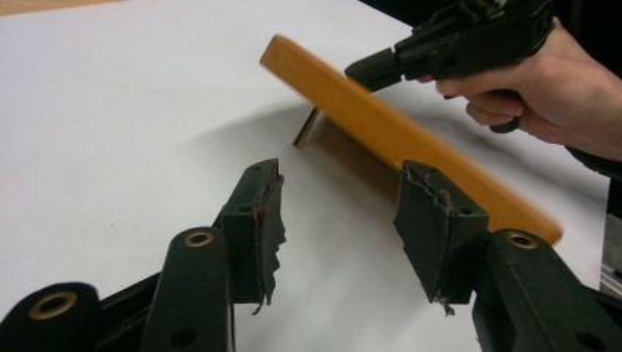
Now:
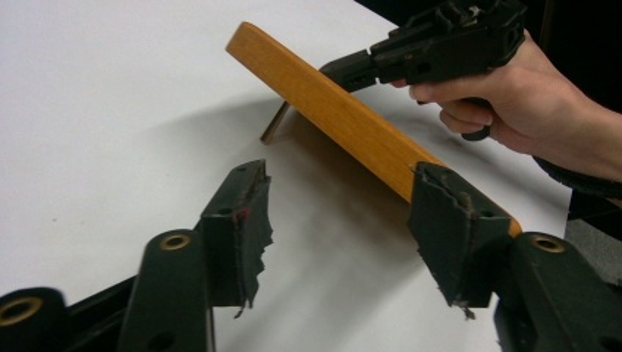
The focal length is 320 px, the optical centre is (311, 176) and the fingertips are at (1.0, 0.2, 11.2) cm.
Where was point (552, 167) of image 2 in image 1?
[587, 157]
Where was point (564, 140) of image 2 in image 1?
[599, 127]
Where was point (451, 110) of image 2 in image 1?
[478, 103]
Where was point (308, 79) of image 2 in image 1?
[334, 83]
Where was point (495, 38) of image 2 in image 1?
[523, 28]
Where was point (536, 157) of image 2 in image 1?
[569, 147]
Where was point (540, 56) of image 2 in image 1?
[571, 43]
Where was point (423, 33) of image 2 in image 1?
[448, 27]
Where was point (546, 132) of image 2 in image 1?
[580, 120]
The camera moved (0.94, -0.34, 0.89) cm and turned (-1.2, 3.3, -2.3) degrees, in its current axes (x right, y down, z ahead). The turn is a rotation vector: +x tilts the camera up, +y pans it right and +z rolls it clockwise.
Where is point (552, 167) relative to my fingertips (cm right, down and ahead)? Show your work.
Same point in image 1: (587, 157)
Lens distortion: small
With the camera's turn undone = (587, 157) rotated by (1.2, -3.3, 2.3) degrees = (557, 162)
Disparity in x = 557 - 552 = 5 px, too small to triangulate
Estimated depth ≈ 26.1 cm
Right of the camera ≈ 19.9 cm
Down from the camera ≈ -0.7 cm
From the fingertips = (right, down, depth) - fingertips = (19.9, -0.7, 26.1) - (1.0, 0.2, 11.2) = (18.9, -0.9, 14.9) cm
Is that point where the fingertips would close? no
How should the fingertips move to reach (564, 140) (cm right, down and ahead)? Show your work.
Same point in image 1: (599, 127)
Lens distortion: small
With the camera's turn undone = (599, 127) rotated by (1.2, -3.3, 2.3) degrees = (570, 133)
Disparity in y = 133 - 140 = -7 px, too small to triangulate
Estimated depth ≈ 22.9 cm
Right of the camera ≈ 18.3 cm
Down from the camera ≈ -2.6 cm
From the fingertips = (right, down, depth) - fingertips = (18.3, -2.6, 22.9) - (1.0, 0.2, 11.2) = (17.3, -2.8, 11.7) cm
Is that point where the fingertips would close? no
